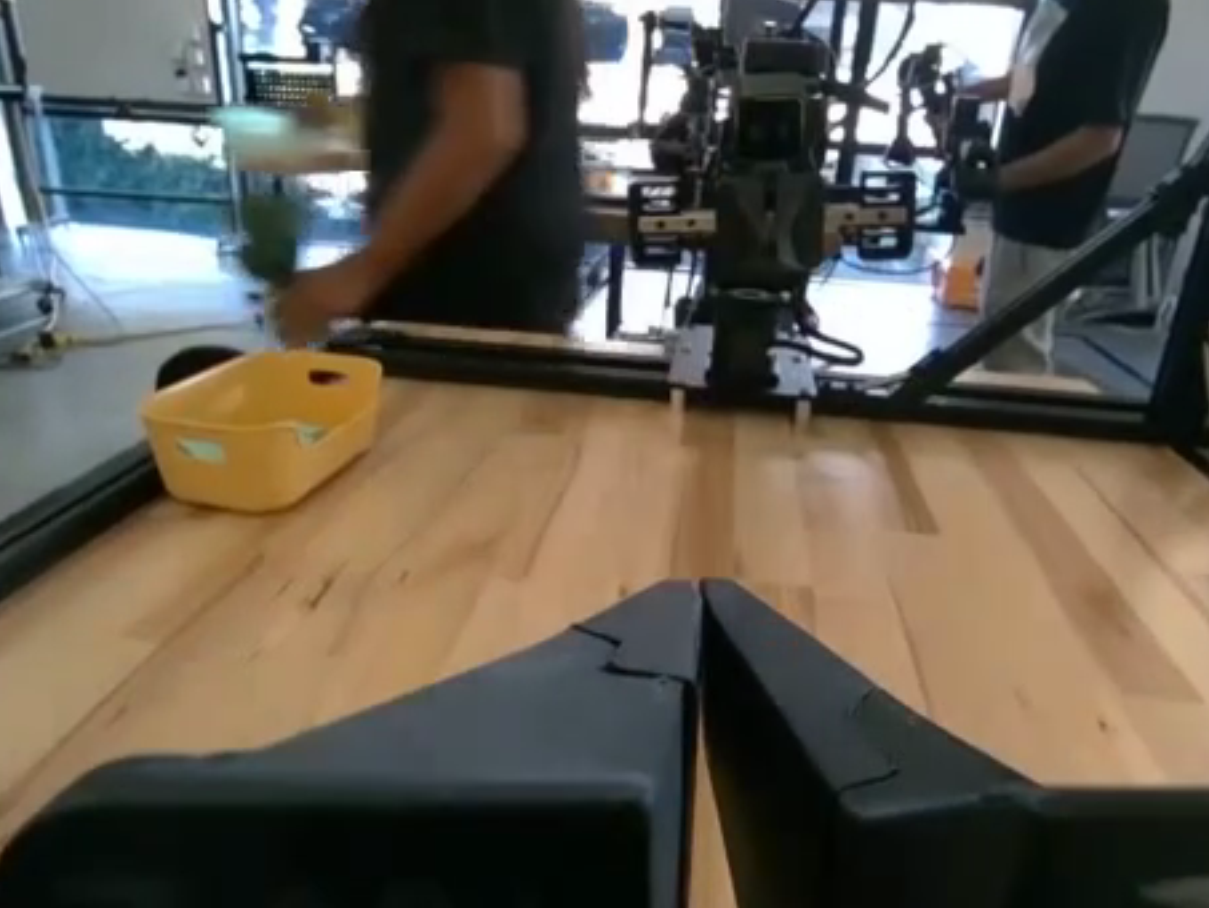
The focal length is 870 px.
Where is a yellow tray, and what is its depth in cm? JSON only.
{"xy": [276, 396], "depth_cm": 63.2}
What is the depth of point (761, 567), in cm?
49.9
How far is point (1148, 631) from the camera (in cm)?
45.3
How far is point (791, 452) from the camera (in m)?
0.661
